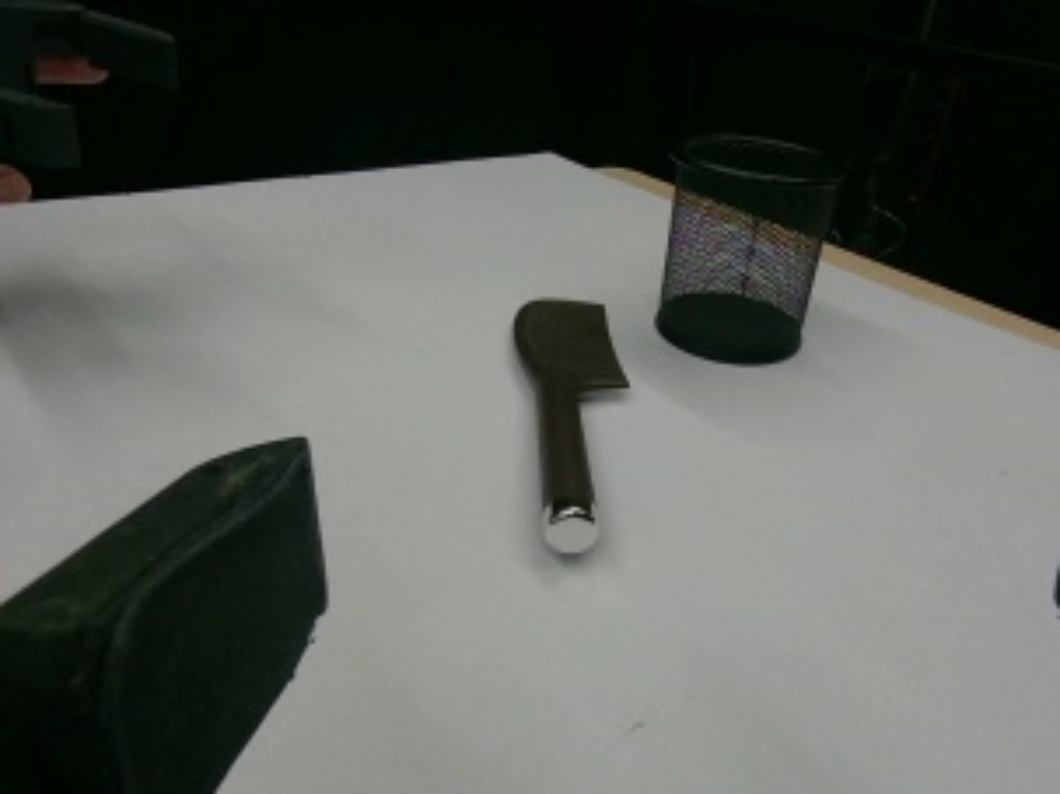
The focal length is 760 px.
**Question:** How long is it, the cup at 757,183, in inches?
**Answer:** 4.8

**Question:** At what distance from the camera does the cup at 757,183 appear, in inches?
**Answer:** 13.8

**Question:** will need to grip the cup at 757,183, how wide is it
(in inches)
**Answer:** 3.0

